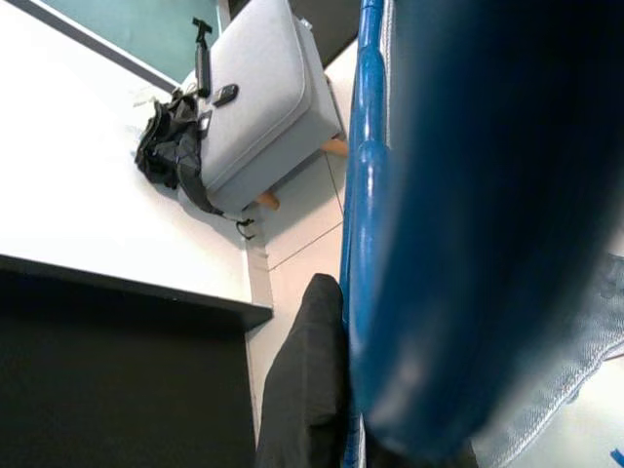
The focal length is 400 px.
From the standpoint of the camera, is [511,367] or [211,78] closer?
[511,367]

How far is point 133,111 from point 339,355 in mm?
1186

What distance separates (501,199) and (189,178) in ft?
3.455

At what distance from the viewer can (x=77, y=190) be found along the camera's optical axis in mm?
953

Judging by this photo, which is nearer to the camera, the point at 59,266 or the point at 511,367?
the point at 511,367

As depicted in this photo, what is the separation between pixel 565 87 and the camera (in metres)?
0.093

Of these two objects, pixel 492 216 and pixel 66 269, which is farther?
pixel 66 269

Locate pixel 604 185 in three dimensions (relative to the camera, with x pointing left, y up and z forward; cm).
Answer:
(-7.4, 1.2, 10.1)

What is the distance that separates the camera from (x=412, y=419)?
6.7cm

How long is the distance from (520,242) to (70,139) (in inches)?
45.65

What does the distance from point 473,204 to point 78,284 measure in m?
0.955

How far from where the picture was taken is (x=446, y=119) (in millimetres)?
88

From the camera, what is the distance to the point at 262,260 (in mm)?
1281

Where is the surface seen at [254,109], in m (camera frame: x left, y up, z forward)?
(0.148, 0.303, 0.971)

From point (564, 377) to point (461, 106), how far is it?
0.308 ft

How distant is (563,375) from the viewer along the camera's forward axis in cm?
12.3

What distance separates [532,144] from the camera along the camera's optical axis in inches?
3.53

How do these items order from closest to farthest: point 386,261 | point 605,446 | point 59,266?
point 386,261 → point 605,446 → point 59,266

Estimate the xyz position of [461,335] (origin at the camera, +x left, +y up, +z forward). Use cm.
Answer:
(-2.8, -2.0, 7.7)

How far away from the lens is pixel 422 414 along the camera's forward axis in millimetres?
68

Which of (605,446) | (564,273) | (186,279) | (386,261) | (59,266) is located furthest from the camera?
(186,279)

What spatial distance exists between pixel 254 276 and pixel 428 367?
1.178m

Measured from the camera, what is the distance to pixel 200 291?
1.064m
